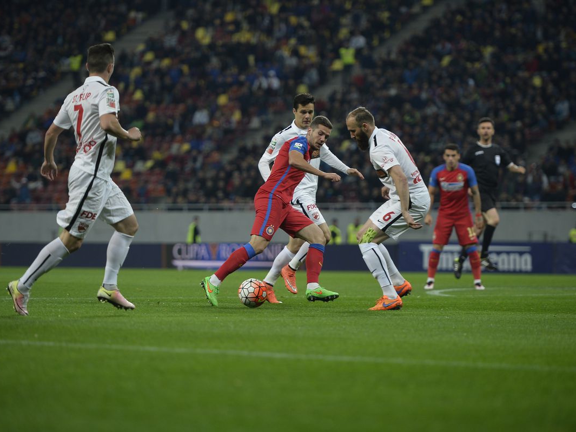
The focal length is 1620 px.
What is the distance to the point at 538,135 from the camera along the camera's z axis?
5568cm

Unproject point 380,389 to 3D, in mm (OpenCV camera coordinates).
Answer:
(461, 863, 8095)

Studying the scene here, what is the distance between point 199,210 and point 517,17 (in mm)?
13993

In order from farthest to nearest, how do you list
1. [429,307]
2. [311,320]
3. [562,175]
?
1. [562,175]
2. [429,307]
3. [311,320]

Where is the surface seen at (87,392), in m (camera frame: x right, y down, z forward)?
(-0.97, 0.85, 7.81)

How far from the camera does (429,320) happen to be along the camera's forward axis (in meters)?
15.3

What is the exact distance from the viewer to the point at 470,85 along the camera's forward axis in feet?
191

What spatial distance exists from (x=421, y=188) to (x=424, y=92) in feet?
134

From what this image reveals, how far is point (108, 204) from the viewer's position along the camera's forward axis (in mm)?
15527

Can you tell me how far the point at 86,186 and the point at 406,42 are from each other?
165 ft

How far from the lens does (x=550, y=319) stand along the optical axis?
53.4ft

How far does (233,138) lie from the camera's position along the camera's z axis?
64.8 metres

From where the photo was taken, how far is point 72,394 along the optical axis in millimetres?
7720

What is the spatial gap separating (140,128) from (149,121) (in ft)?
1.85

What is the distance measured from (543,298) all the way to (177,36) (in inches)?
2129

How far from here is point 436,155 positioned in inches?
2120

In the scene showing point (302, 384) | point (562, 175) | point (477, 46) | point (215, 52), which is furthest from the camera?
point (215, 52)

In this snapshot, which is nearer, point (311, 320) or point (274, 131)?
point (311, 320)

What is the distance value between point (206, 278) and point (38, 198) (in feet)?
154

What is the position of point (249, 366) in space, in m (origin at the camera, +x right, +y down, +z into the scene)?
(-0.22, 0.86, 9.23)

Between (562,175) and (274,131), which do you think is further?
(274,131)

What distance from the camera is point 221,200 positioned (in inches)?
2332
